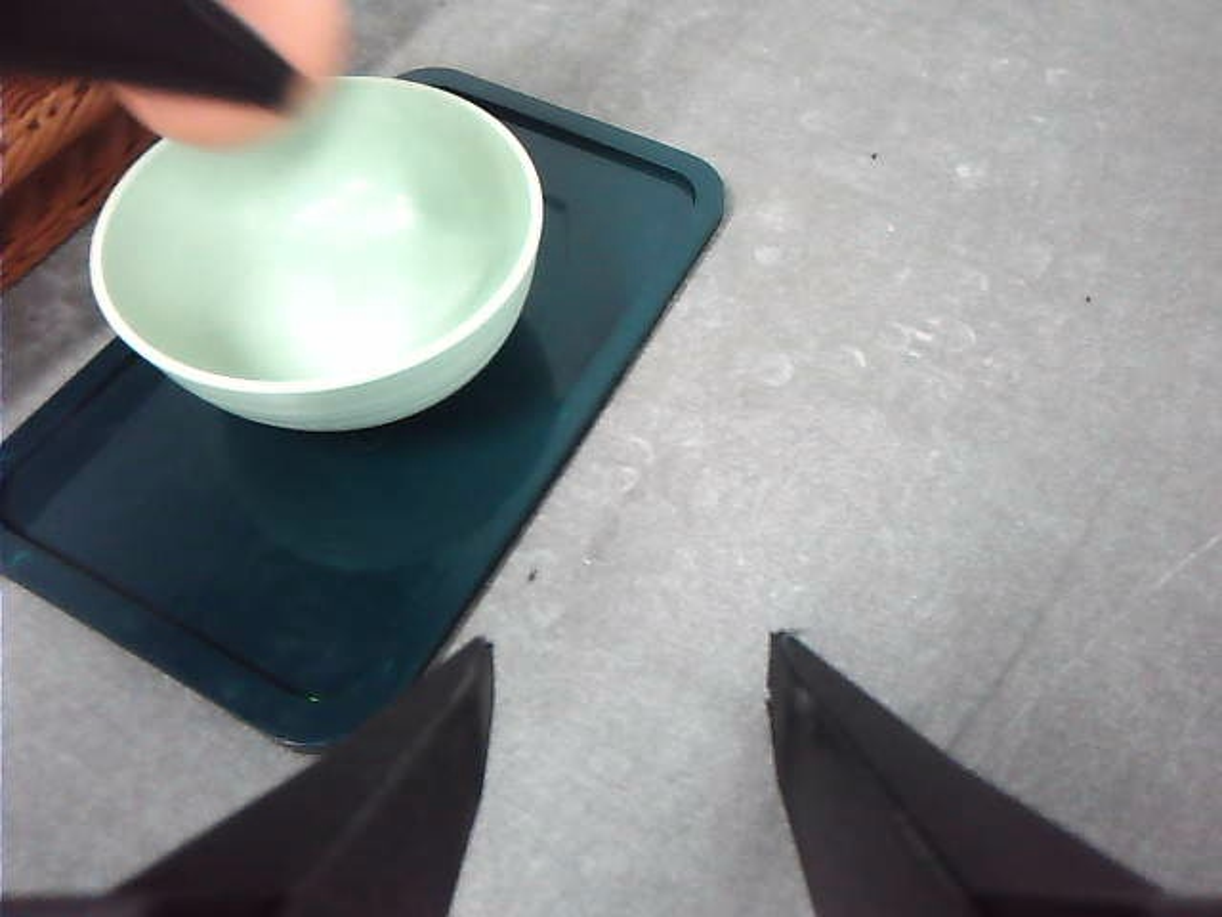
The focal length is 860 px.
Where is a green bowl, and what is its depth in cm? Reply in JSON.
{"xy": [325, 276], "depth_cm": 31.0}
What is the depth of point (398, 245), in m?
0.31
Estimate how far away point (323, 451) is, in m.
0.29
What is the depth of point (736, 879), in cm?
22.9
